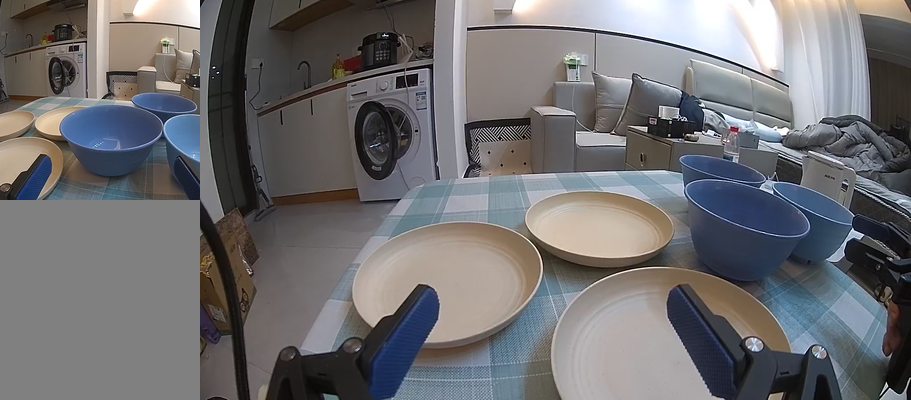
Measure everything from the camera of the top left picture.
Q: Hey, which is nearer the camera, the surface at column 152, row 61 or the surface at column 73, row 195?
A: The surface at column 73, row 195
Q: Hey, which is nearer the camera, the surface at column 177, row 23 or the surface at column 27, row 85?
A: The surface at column 177, row 23
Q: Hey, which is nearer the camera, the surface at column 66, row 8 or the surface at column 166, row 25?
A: The surface at column 166, row 25
